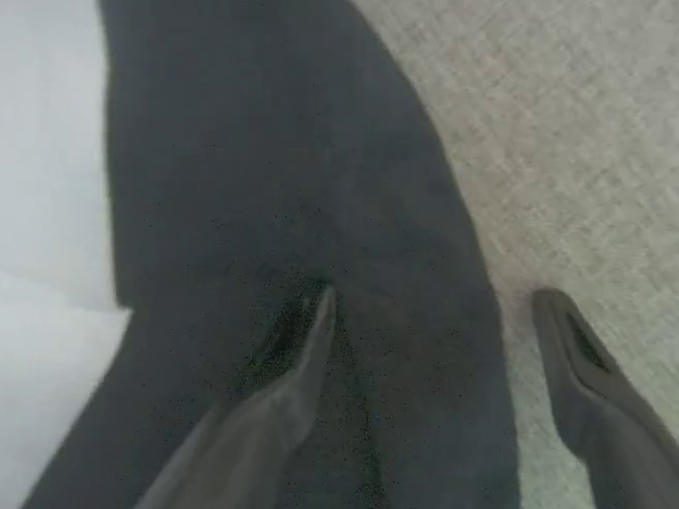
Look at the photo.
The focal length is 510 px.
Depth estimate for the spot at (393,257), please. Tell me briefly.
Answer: 3.9in from the camera.
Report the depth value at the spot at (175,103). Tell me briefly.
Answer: Roughly 3.9in from the viewpoint.
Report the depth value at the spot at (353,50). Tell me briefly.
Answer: I'd say 3.7in.
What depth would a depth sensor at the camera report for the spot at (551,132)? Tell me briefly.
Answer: About 3.7in from the camera.
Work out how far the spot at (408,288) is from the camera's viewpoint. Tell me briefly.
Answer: The camera is 3.8in from the spot at (408,288).
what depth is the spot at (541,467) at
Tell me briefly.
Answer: Close to 3.7in.
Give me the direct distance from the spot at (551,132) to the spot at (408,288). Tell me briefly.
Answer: ~1.6in
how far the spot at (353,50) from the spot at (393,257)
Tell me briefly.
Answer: Roughly 1.6in in a straight line.
